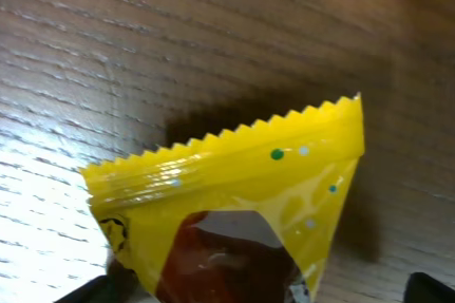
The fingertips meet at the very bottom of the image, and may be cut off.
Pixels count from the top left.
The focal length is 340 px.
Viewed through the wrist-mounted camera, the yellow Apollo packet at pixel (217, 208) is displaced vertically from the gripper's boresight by 4 cm up.
